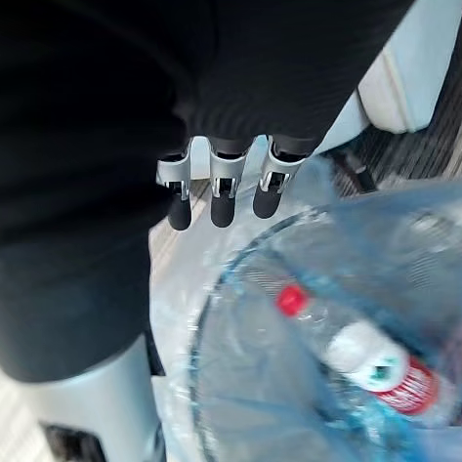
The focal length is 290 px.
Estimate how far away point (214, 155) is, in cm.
13.2
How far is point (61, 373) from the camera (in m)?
0.063
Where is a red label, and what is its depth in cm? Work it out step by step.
Pixel: (415, 394)
Edges: (392, 407), (430, 371)
Apparent span = sqrt((430 - 392)^2 + (407 - 371)^2) = 52 px
Real span ≈ 4.3 cm
Depth = focal length * real span / apparent span = 290 * 4.3 / 52 = 24.0 cm
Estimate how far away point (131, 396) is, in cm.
7.2
